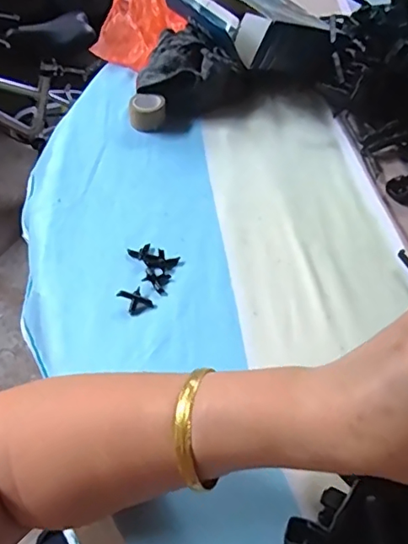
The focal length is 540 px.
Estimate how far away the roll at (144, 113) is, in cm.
55.4
